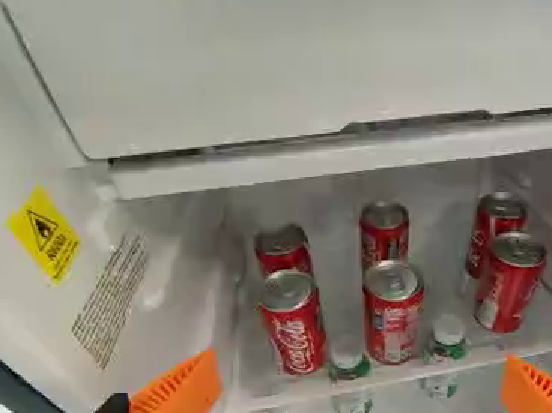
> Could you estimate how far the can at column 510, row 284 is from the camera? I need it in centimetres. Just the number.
30.5
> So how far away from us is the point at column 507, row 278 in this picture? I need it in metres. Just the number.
0.305
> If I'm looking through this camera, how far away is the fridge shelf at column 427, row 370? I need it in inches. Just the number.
12.9
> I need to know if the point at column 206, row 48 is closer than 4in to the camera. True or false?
false
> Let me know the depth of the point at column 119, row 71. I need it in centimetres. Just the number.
18.6
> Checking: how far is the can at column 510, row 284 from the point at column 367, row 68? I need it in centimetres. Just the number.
25.9
